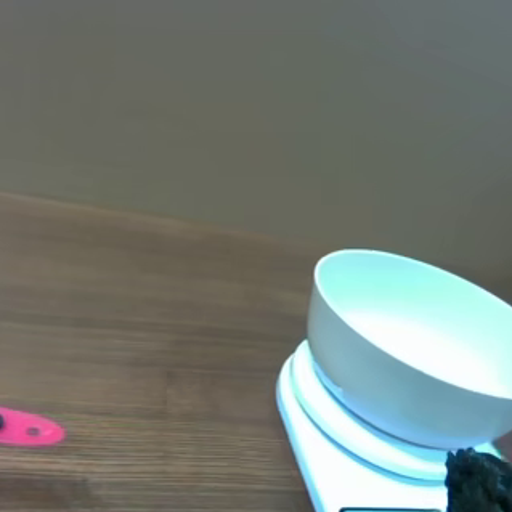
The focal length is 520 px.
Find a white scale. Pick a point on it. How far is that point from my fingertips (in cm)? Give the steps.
Where the fingertips would meet: at (214, 475), depth ≈ 9.5 cm
White scale: at (373, 482), depth ≈ 30.9 cm
Forward = object depth - fingertip depth = 30.9 - 9.5 = 21.4 cm
Right of the fingertips ≈ 9.2 cm
Down from the fingertips ≈ 8.0 cm
Straight-line distance = sqrt(forward^2 + right^2 + down^2) = sqrt(21.4^2 + 9.2^2 + 8.0^2) = 24.6 cm
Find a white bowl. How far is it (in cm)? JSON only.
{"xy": [469, 368], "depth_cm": 39.2}
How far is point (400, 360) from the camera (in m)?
0.280
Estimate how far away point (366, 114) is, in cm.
60.0
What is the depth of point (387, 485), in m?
0.309
